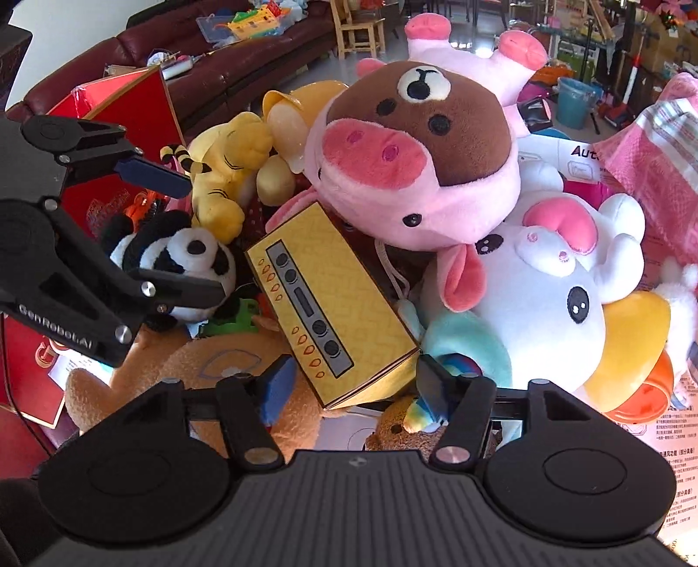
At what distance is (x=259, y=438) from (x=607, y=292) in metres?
0.231

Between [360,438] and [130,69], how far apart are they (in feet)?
7.024

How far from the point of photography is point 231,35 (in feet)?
5.404

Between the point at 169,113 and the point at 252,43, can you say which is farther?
the point at 252,43

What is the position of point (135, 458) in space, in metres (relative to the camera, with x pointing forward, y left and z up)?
(0.046, 0.044, -0.035)

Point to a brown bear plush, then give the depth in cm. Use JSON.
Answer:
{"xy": [196, 371], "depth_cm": 16.9}

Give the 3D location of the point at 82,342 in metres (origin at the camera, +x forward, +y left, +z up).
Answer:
(0.085, 0.100, -0.021)

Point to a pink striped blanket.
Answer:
[655, 161]

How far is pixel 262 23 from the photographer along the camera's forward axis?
5.069 feet

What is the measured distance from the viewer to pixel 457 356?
0.163 metres

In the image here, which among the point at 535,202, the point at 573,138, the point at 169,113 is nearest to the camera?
the point at 535,202

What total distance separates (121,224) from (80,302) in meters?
0.193

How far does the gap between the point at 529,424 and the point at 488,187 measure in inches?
4.76

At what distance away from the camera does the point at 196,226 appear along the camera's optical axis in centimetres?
23.6

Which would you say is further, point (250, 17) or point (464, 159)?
point (250, 17)

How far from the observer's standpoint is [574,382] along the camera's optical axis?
15.5 centimetres

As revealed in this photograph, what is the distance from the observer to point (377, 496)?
0.046m

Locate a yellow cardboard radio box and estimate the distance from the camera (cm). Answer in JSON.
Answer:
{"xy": [331, 300], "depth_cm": 15.1}

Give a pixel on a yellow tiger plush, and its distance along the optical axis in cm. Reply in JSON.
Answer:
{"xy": [227, 174], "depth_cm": 24.9}

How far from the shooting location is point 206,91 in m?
1.263

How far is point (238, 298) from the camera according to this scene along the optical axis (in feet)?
0.777

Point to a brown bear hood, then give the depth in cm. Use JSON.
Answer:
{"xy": [418, 157], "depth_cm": 13.2}

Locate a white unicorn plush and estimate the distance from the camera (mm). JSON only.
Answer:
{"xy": [554, 279], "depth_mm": 162}
